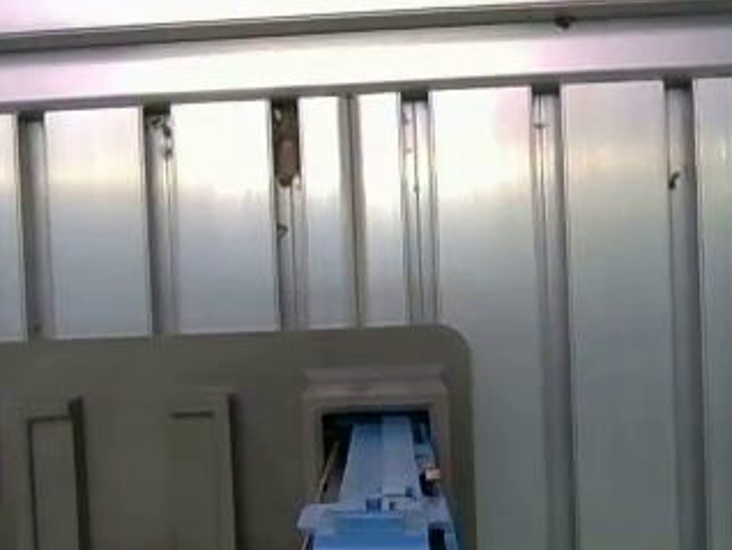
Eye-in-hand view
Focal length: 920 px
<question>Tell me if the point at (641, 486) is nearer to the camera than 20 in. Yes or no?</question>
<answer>Yes.</answer>
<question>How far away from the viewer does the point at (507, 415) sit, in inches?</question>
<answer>11</answer>
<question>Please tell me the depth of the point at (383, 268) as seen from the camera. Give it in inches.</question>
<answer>11</answer>
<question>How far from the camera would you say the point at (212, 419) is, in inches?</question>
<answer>10</answer>
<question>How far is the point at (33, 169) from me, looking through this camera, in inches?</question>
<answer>11</answer>
